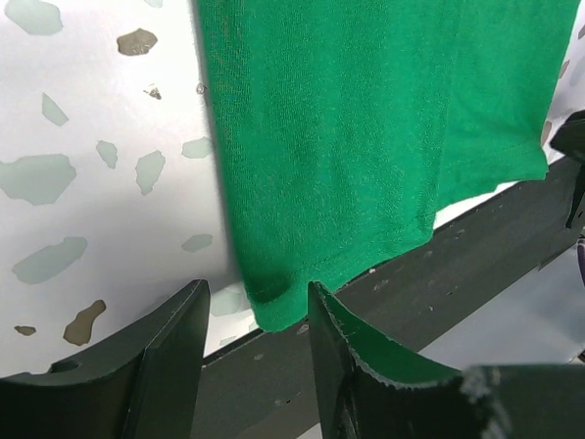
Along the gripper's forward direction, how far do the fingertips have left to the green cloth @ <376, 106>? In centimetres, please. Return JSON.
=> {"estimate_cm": 5.6}
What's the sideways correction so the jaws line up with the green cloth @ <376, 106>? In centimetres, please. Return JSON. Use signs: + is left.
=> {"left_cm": -4.8}
